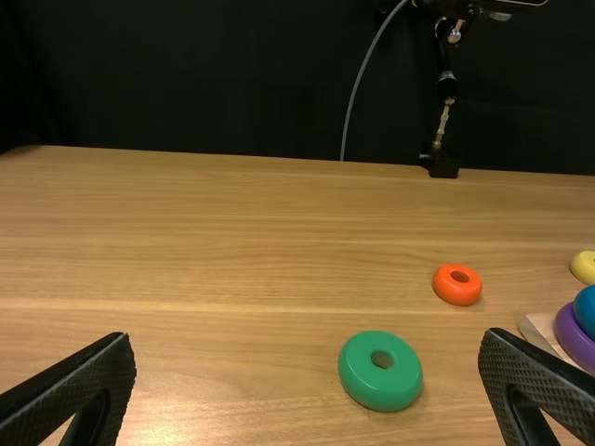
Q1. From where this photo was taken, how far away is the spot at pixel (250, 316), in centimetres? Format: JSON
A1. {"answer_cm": 30}

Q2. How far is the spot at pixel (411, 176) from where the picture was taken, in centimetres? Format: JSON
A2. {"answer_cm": 59}

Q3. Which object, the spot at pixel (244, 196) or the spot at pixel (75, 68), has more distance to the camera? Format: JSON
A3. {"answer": "spot at pixel (75, 68)"}

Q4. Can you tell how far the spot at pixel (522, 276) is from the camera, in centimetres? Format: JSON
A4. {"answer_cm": 37}

